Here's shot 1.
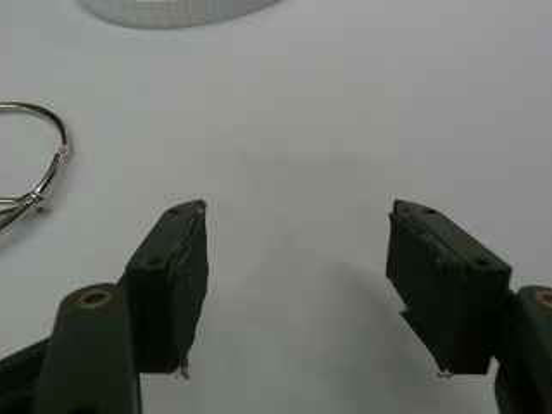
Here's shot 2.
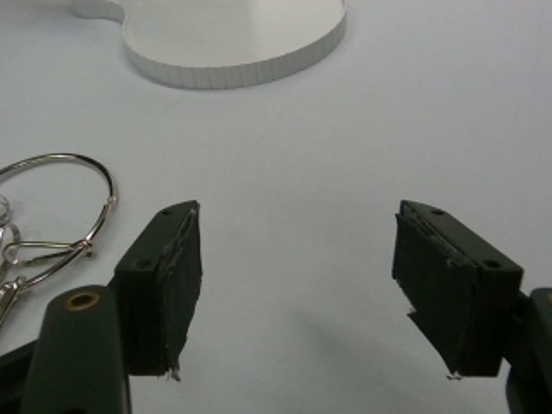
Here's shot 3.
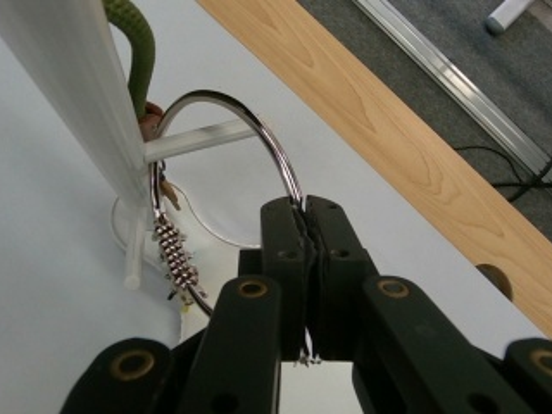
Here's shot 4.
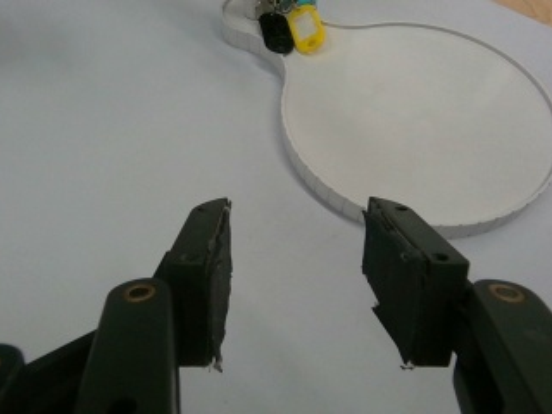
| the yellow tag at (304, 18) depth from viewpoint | 26.7 cm |
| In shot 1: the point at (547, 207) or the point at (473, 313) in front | The point at (473, 313) |
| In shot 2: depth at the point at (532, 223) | 16.3 cm |
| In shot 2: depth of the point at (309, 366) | 13.1 cm |
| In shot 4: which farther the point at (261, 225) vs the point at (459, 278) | The point at (261, 225) |
